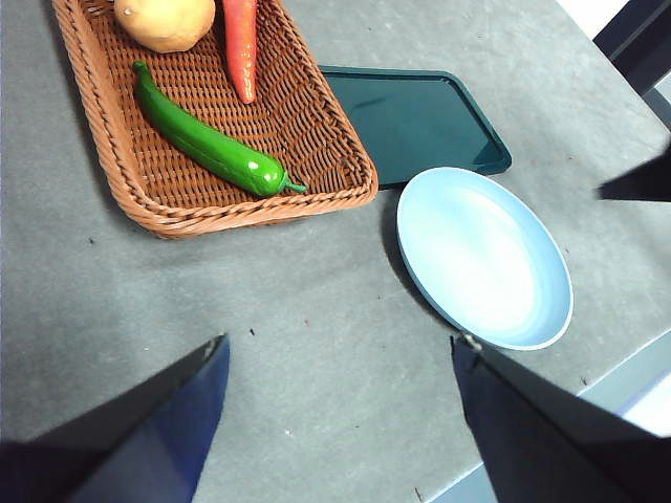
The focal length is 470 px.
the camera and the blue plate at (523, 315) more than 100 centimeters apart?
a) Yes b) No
b) No
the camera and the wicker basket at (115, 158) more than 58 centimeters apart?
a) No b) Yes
a) No
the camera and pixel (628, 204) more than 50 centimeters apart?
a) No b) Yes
b) Yes
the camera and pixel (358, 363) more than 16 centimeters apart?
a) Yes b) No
a) Yes
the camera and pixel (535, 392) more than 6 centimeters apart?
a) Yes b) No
a) Yes
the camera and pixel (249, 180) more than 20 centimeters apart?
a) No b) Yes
b) Yes
